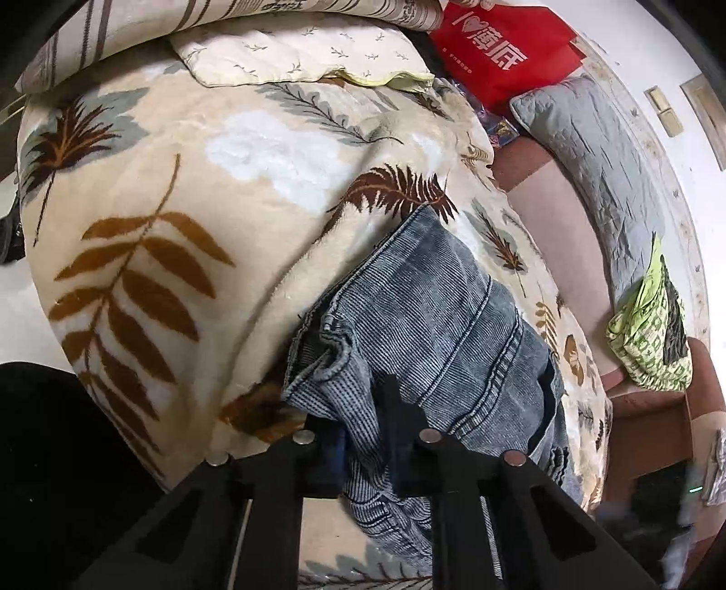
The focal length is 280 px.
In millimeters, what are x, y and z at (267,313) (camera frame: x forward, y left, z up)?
(113, 39, -1)

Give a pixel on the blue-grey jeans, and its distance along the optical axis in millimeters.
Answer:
(435, 327), 138 millimeters

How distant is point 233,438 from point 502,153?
729 millimetres

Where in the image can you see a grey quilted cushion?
(603, 154)

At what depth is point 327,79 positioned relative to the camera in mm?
242

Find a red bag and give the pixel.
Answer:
(494, 49)

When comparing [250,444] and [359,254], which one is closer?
[250,444]

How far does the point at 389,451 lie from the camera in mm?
77

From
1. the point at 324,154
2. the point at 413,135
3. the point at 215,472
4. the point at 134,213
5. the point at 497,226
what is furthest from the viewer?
the point at 497,226

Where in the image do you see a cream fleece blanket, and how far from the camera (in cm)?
(190, 191), 11.0 cm

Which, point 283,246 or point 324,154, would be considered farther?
point 324,154

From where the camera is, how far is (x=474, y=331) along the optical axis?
149 mm

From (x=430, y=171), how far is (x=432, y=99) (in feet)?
1.260

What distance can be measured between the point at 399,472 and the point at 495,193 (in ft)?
1.730

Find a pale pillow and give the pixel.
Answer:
(295, 49)

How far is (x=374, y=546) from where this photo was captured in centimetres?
11.0

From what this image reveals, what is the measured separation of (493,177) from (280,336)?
0.620 meters

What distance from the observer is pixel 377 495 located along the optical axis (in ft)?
0.321

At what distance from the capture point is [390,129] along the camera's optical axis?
0.202 metres

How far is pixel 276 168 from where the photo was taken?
0.145 m

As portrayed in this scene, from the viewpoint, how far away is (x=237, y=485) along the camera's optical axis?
0.060m

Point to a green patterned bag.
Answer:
(649, 336)

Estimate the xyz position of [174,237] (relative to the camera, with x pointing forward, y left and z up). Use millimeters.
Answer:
(100, 83, 33)
